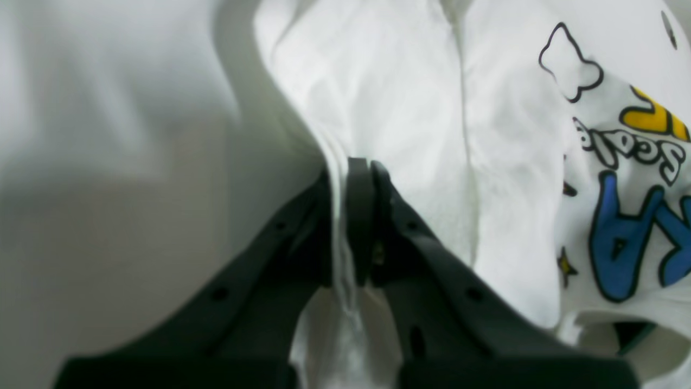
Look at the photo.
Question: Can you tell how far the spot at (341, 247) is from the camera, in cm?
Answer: It's about 9.7 cm away.

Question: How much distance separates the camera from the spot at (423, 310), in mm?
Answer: I'd say 73 mm.

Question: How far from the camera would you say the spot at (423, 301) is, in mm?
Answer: I'd say 72 mm.

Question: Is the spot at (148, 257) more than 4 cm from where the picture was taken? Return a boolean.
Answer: true

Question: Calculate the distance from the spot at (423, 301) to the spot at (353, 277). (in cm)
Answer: I'd say 3.1 cm.

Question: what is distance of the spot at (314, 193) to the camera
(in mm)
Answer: Its depth is about 100 mm.

